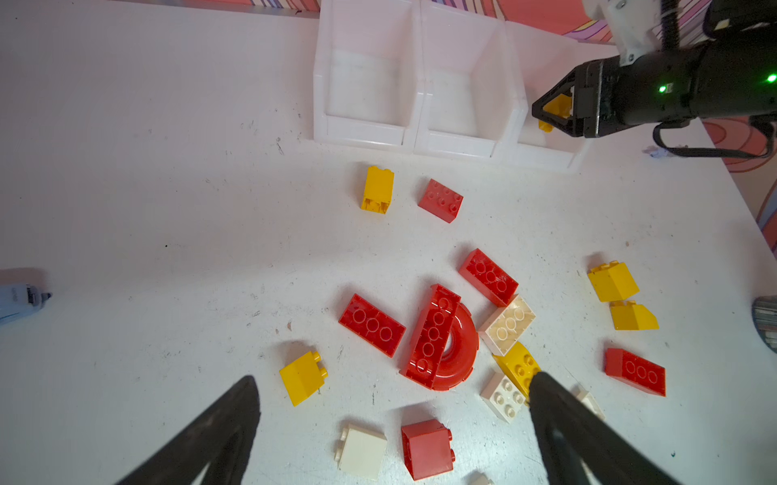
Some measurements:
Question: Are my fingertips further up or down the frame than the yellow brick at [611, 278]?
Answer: Down.

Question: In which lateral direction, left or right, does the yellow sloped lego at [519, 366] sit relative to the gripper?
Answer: right

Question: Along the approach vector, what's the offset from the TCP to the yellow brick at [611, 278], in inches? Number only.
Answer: 9

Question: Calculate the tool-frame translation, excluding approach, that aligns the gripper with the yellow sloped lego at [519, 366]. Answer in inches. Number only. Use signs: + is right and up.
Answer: 6, -7

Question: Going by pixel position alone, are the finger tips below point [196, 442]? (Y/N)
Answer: N.

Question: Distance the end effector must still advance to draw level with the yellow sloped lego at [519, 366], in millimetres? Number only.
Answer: 146

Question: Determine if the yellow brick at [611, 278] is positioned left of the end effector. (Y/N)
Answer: N.

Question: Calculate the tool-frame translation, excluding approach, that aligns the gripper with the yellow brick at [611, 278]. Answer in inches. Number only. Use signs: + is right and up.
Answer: 11, -4

